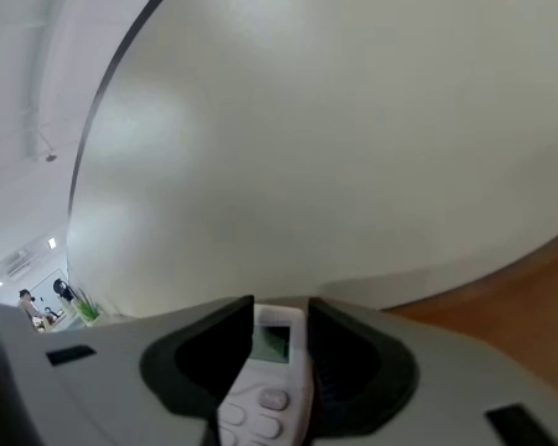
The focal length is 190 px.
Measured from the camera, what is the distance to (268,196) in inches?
4.06

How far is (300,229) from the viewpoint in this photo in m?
0.106

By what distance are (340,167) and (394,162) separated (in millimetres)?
27

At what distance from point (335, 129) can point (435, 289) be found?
0.115 metres

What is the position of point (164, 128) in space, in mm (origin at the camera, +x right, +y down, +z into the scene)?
(-76, -61, 101)

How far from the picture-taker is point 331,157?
8.7 cm

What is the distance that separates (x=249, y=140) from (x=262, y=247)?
0.213 ft

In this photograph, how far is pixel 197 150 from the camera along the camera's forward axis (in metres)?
0.102

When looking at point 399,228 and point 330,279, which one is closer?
point 399,228

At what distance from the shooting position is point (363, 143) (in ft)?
0.263

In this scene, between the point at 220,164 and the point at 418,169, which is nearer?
the point at 418,169

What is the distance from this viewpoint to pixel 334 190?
0.093 metres

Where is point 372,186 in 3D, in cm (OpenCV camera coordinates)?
(4.7, -1.8, 8.7)

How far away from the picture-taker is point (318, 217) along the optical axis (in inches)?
3.98

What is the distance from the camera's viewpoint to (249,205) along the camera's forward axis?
108mm

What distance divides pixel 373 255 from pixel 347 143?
2.53 inches

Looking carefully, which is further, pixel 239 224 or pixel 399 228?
pixel 239 224

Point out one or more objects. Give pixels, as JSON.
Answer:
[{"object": "calculator", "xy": [267, 400]}]
